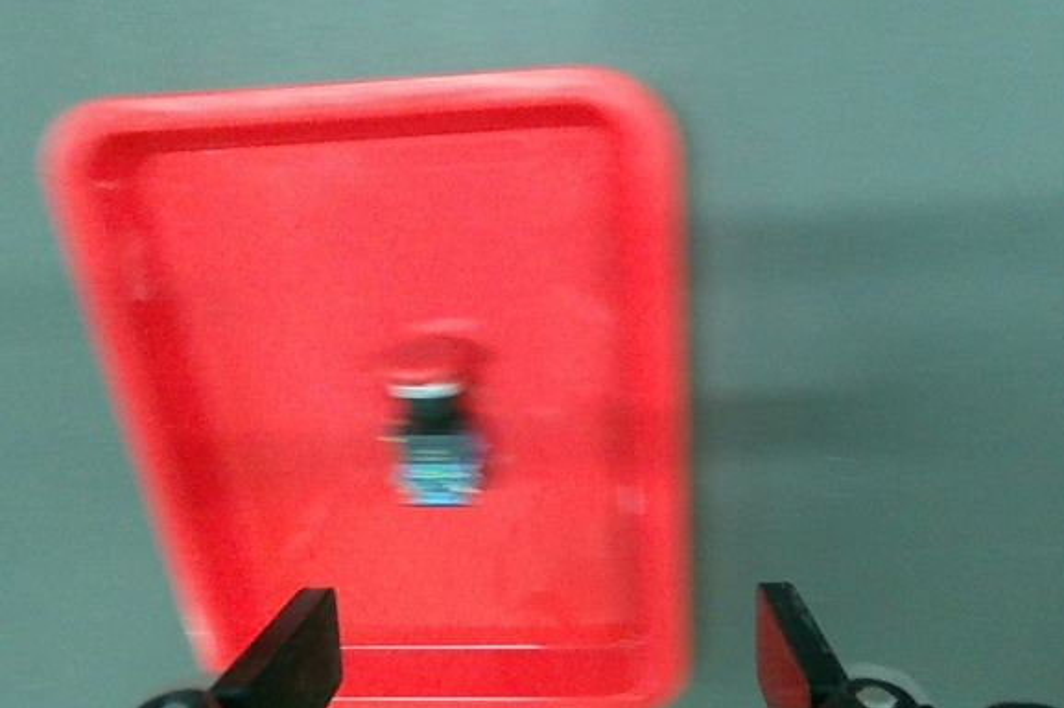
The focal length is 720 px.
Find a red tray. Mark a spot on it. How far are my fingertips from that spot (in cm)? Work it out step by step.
Where the fingertips would meet: at (550, 632), depth ≈ 16.4 cm
Red tray: at (264, 238), depth ≈ 33.5 cm
Ahead = object depth - fingertip depth = 33.5 - 16.4 = 17.1 cm
Right of the fingertips ≈ -14.6 cm
Down from the fingertips ≈ -12.0 cm
Distance = √(ahead² + right² + down²) = √(17.1² + (-14.6)² + (-12.0)²) = 25.5 cm
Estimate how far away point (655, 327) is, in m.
0.324
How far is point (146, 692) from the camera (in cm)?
44.9
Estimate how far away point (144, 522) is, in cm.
40.1
